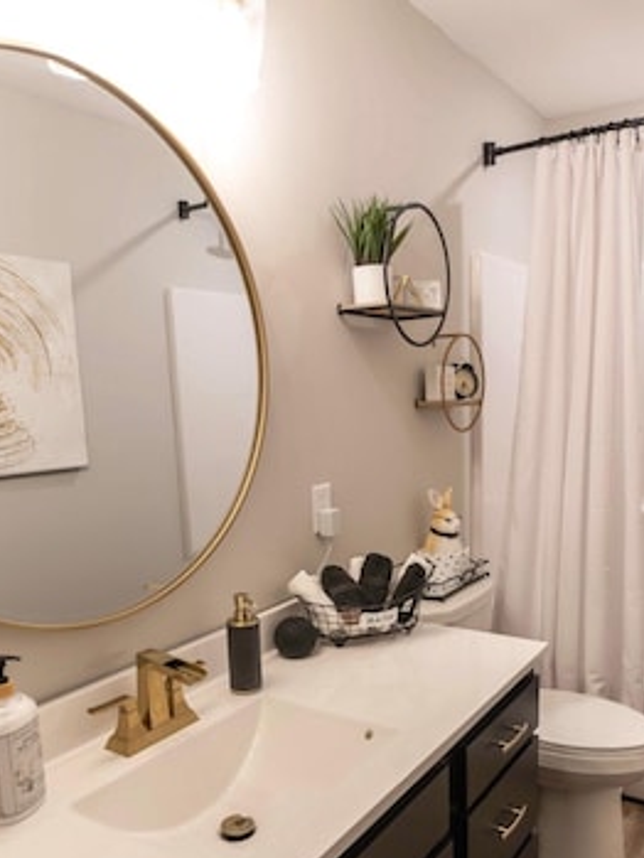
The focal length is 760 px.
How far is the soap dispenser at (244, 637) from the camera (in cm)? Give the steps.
Opposite edges: (242, 592), (247, 693)
Actual size ≈ 19.9 cm
Size in pixels = √((247 − 242)² + (693 − 592)²) = 101 px
Distance from the camera = focal length × actual size / size in pixels = 760 × 19.9 / 101 = 149.7 cm
